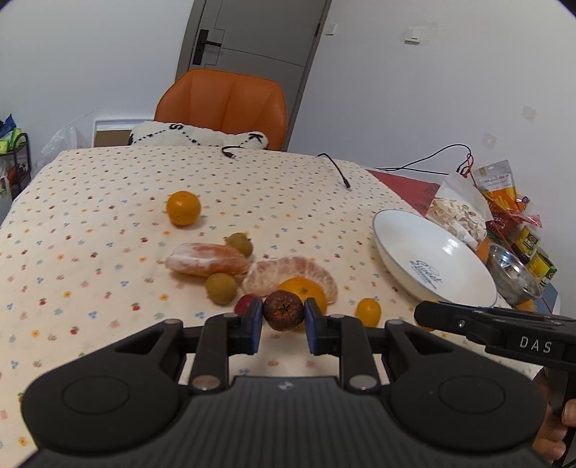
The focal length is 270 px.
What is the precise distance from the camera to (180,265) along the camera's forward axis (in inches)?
7.96

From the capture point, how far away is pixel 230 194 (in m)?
0.37

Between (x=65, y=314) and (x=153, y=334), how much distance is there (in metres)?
0.14

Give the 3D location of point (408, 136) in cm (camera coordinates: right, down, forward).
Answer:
(53.9, -45.7, 102.9)

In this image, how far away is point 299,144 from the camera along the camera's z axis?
5.876ft

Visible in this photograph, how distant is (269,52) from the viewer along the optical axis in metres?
1.42

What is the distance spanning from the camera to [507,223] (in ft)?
1.95

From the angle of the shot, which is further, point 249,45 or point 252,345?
point 249,45

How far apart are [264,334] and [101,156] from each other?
421 mm

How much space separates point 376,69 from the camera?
111.3 centimetres

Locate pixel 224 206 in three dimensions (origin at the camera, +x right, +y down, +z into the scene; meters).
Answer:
(-0.079, -0.044, 0.337)

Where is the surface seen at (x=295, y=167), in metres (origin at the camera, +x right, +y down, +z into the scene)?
(0.021, -0.149, 0.535)

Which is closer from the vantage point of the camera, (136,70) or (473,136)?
(473,136)

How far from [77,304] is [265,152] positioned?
1.626 feet

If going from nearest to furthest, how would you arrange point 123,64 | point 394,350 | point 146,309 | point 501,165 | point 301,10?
point 394,350
point 146,309
point 501,165
point 123,64
point 301,10

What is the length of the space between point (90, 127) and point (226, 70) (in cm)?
92.4

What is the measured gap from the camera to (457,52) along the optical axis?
0.71 metres

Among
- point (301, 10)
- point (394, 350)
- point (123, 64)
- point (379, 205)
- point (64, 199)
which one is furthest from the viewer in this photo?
point (301, 10)

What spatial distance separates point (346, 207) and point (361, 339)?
0.37 meters

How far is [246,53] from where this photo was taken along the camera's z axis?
53.95 inches

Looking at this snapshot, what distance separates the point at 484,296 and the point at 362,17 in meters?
1.60

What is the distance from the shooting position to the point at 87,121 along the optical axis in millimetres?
1175

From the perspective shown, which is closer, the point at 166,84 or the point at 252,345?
the point at 252,345
